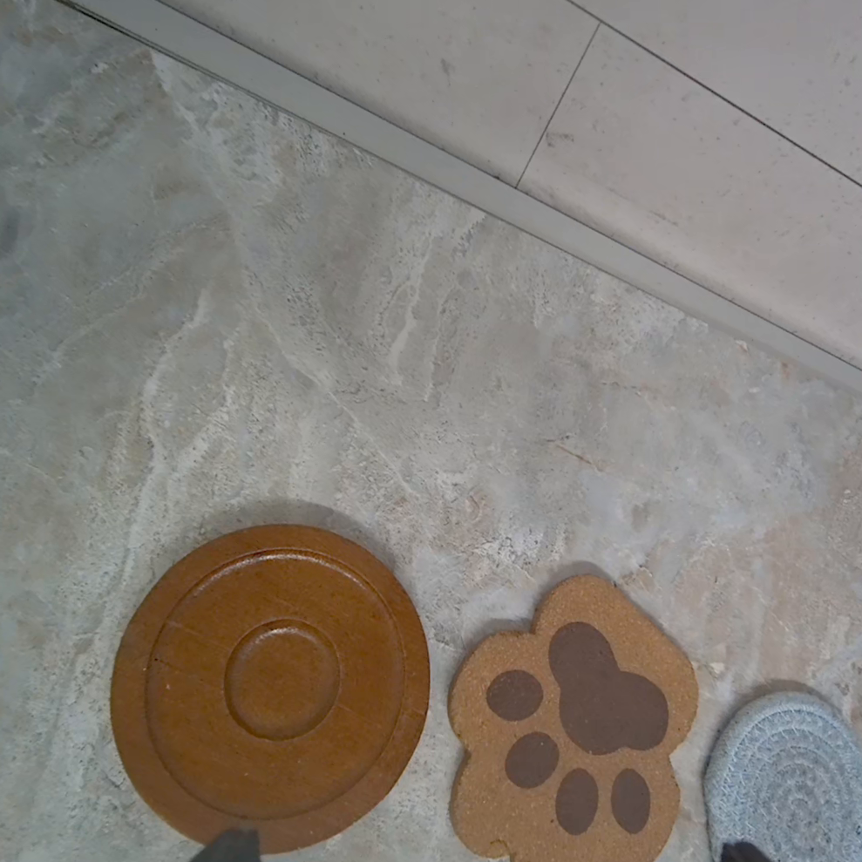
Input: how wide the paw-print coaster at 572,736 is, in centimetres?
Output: I'd estimate 12.2 centimetres.
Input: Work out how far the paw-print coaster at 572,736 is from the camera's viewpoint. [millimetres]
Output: About 254 millimetres from the camera.
